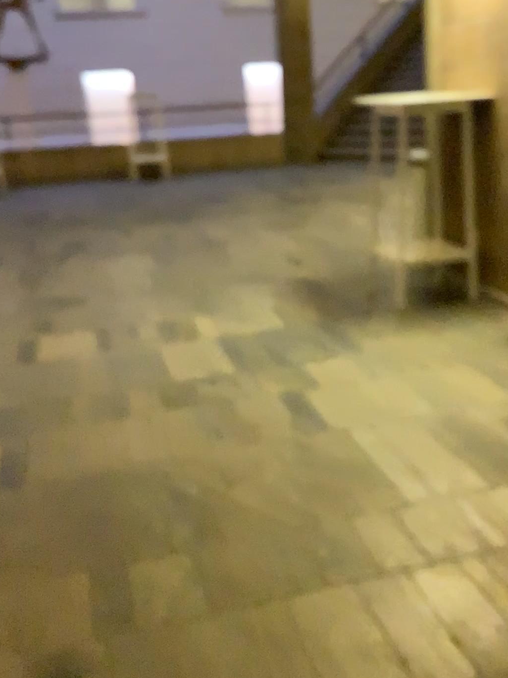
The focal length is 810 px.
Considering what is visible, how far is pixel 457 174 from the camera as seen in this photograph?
4.61 m

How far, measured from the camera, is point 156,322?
15.3 feet

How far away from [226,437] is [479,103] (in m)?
2.52

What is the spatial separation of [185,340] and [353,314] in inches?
37.9

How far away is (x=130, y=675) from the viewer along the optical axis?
1.97 meters

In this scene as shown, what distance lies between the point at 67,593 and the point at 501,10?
344cm

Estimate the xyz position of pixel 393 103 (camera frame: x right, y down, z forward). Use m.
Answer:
(0.77, -1.30, 4.34)

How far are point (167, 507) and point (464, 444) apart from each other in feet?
3.60

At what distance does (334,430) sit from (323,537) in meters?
0.75

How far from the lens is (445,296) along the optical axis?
4.71m

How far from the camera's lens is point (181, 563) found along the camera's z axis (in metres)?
2.37

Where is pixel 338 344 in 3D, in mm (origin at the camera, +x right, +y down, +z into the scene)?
(429, 28, 4108)

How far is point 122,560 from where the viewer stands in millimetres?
2419

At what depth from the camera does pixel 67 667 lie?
2.02 m

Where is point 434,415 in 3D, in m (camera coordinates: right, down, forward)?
(0.72, 0.30, 3.22)

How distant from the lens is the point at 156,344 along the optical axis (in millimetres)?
4290

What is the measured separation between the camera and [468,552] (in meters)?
2.33
